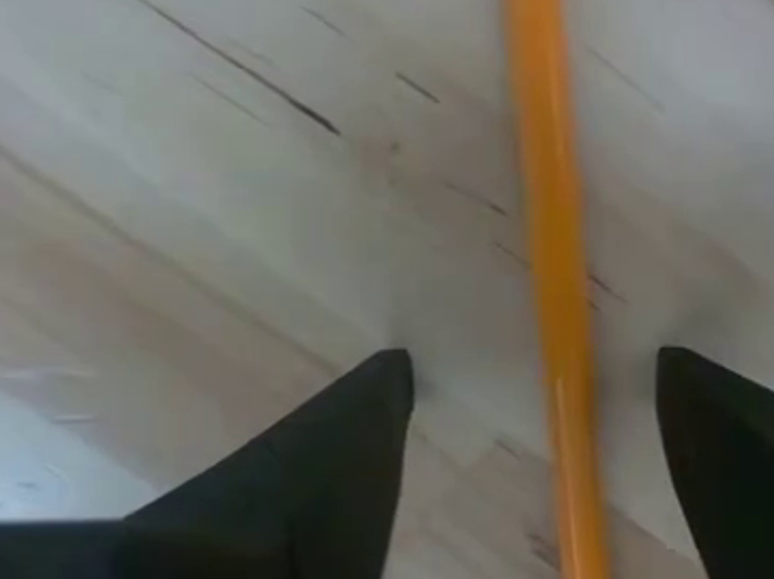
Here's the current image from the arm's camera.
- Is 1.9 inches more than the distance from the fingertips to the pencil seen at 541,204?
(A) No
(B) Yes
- (B)
